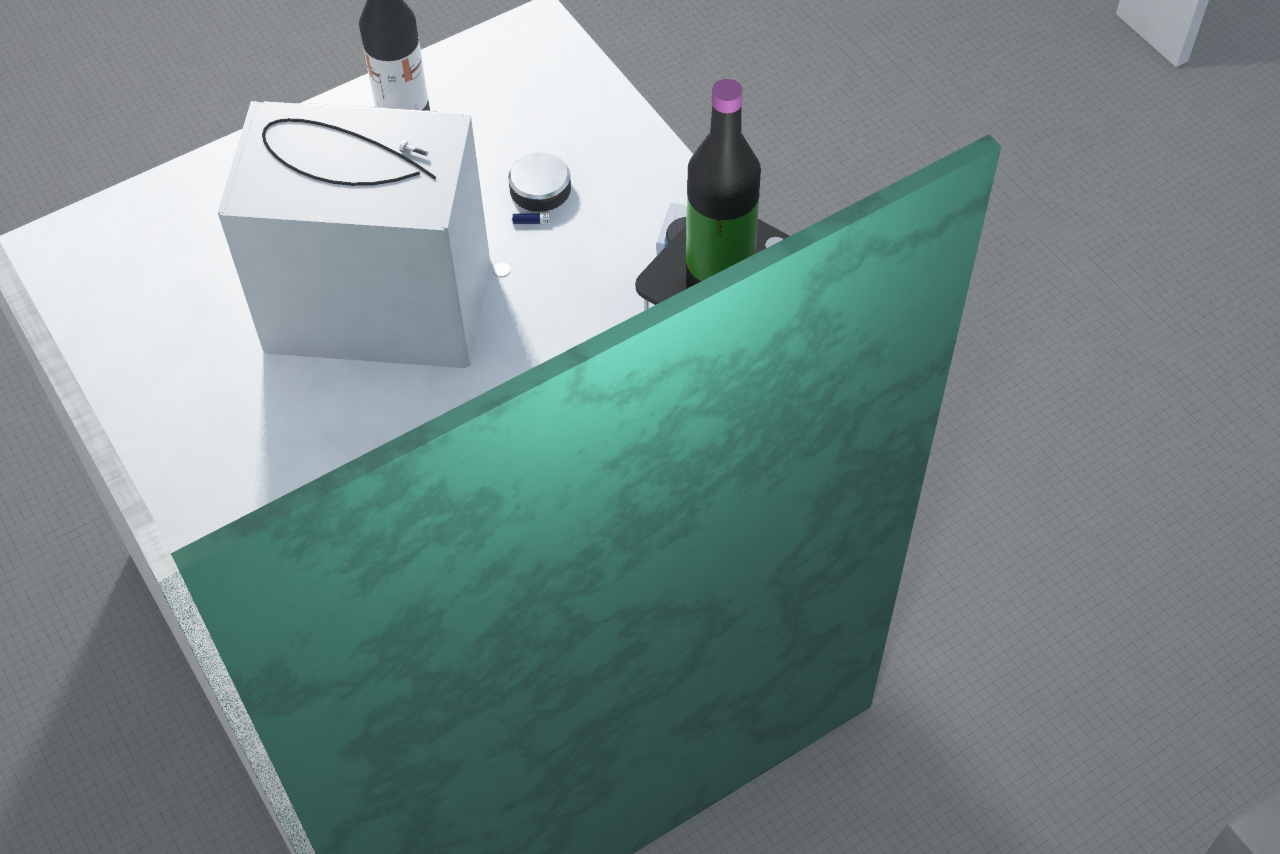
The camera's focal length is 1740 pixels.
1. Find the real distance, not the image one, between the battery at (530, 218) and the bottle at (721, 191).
About 0.64 metres apart.
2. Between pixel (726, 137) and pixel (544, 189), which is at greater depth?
Pixel (544, 189) lies farther out.
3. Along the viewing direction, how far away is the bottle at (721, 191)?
I'd say 1.77 metres.
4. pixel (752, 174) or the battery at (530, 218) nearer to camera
Closer: pixel (752, 174)
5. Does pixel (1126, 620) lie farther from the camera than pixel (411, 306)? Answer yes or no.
yes
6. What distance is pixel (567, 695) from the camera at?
Pixel (567, 695) sits about 2.17 metres away.
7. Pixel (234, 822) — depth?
2.81 metres, roughly.
